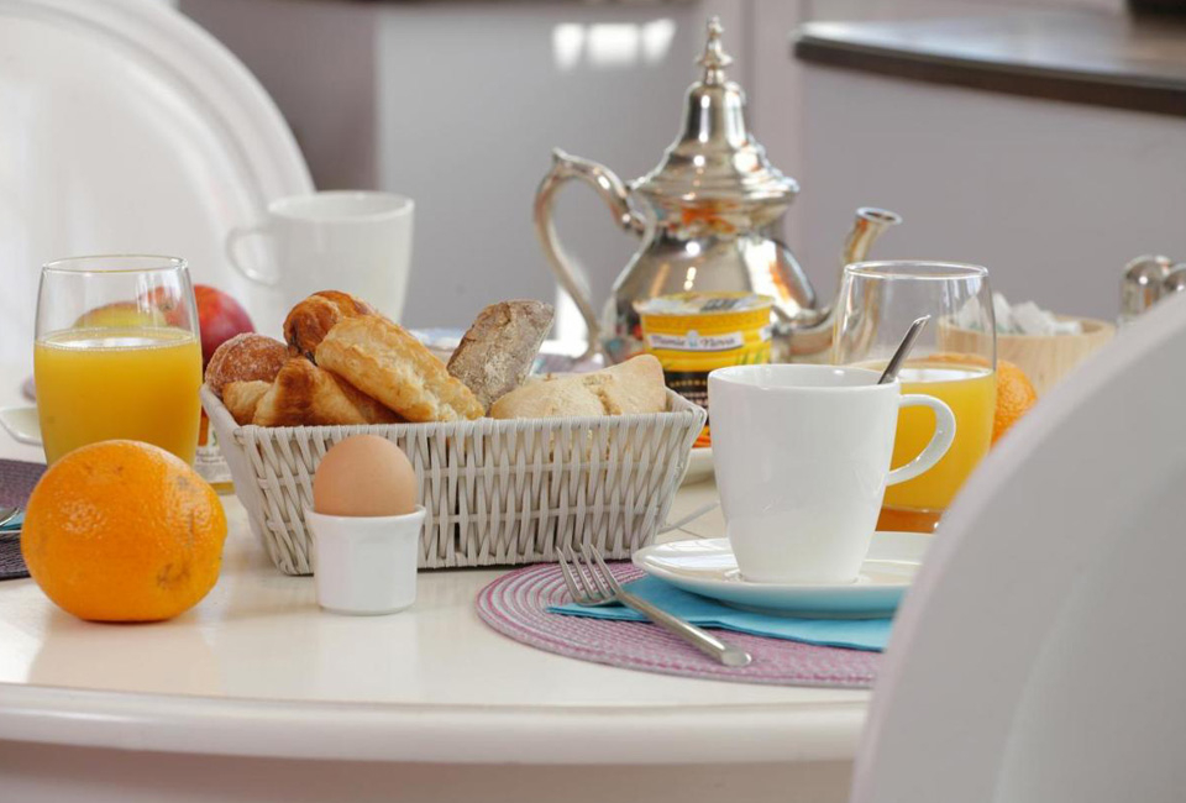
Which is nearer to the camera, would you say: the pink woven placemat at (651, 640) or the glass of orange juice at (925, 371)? the pink woven placemat
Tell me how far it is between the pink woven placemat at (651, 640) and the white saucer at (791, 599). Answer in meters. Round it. 0.07 m
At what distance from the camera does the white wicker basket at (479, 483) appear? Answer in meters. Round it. 1.25 m
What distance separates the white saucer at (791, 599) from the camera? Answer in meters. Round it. 1.16 m
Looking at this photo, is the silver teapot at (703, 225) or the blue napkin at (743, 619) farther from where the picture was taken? the silver teapot
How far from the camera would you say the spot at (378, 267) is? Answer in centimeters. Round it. 187 cm
